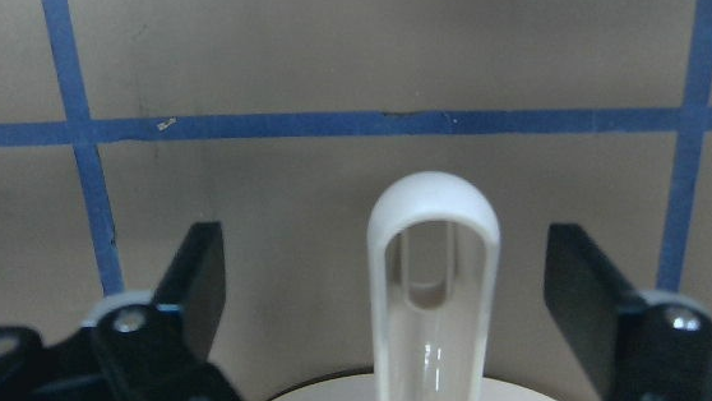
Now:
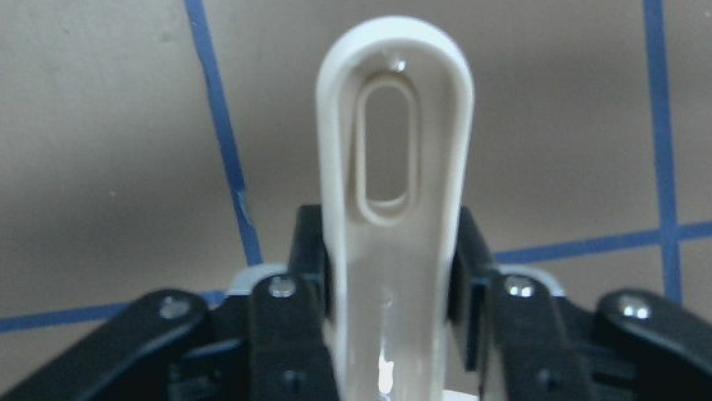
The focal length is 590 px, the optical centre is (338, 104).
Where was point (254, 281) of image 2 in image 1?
on the gripper
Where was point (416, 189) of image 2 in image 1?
moved
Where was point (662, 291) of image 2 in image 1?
out of view
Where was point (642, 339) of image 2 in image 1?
on the gripper
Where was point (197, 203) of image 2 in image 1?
out of view
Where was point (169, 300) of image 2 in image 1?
on the gripper
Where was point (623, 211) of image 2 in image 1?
out of view
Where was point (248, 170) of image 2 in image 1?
out of view
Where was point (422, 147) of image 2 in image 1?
moved
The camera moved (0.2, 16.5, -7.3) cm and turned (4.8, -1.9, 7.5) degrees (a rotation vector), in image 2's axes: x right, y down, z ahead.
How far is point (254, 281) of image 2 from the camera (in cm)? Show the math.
In image 1: it moves with the camera, so can't triangulate
Estimated depth ≈ 11.4 cm
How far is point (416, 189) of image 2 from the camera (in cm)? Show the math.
In image 1: it moved, so can't triangulate
Estimated depth ≈ 14.4 cm
